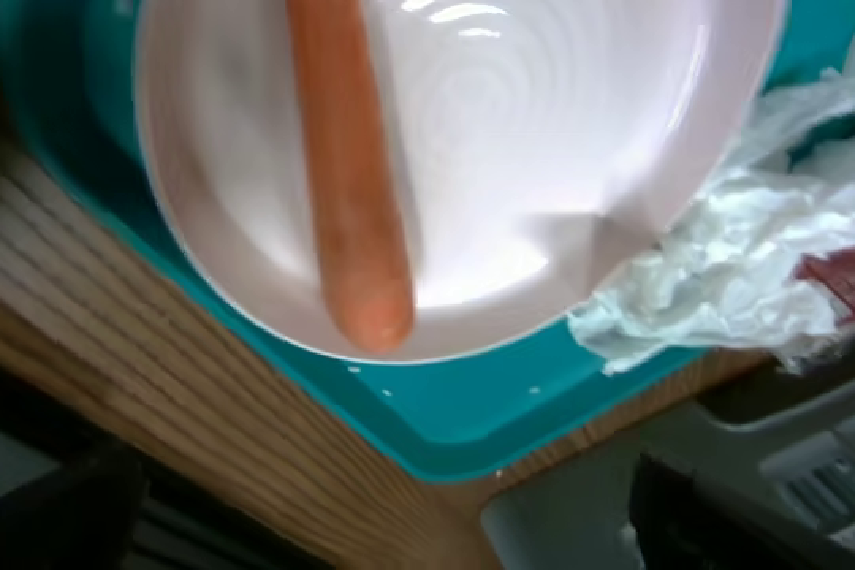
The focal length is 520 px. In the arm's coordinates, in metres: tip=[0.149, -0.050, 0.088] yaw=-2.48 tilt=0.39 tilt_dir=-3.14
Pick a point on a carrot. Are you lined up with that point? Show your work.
Carrot: at (357, 216)
Going straight down, the gripper lands at: (294, 209)
Gap right in the picture ≈ 0.014 m
Gap up in the picture ≈ 0.012 m
Picture right, in the arm's axes = (cos(yaw), sin(yaw)) = (cos(-2.48), sin(-2.48)) = (-0.789, -0.614)
Picture up, in the arm's axes = (-sin(yaw), cos(yaw)) = (0.614, -0.789)
Move = gap right × picture right + gap up × picture up = 0.014 × (-0.789, -0.614) + 0.012 × (0.614, -0.789) = (-0.004, -0.018) m
Target = tip + move = (0.149, -0.050) + (-0.004, -0.018) = (0.145, -0.068) m
Length of the move = √((-0.004)² + (-0.018)²) = 0.018 m
Lined up (within 0.02 m)? 0.018 < 0.02, so yes
